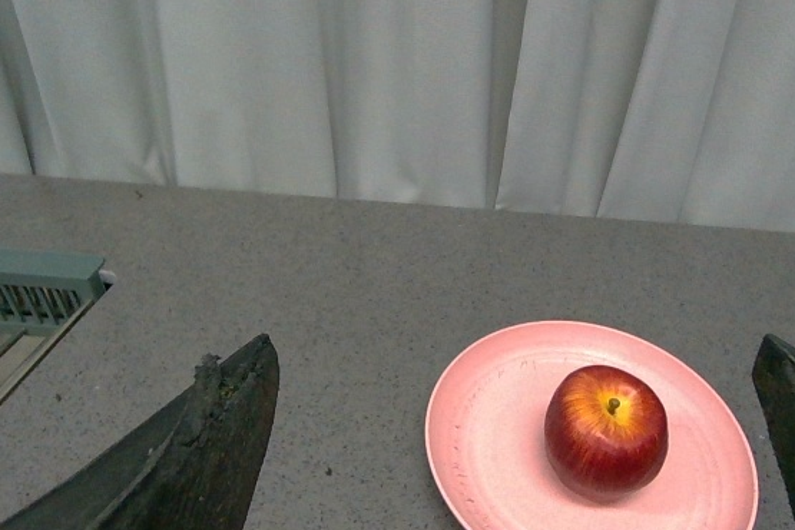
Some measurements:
Compared to 2 inches, is the apple wider? Reply YES or NO.
YES

Let me know the depth of the apple.
13.7 inches

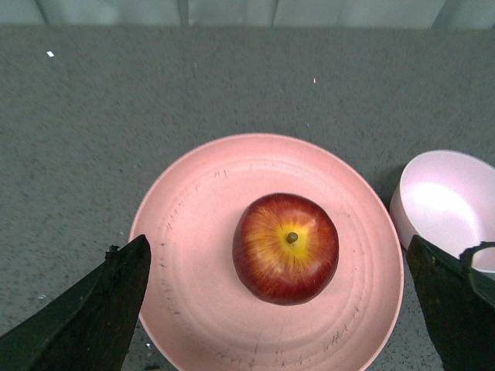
Let me know the depth of the apple.
8.0 inches

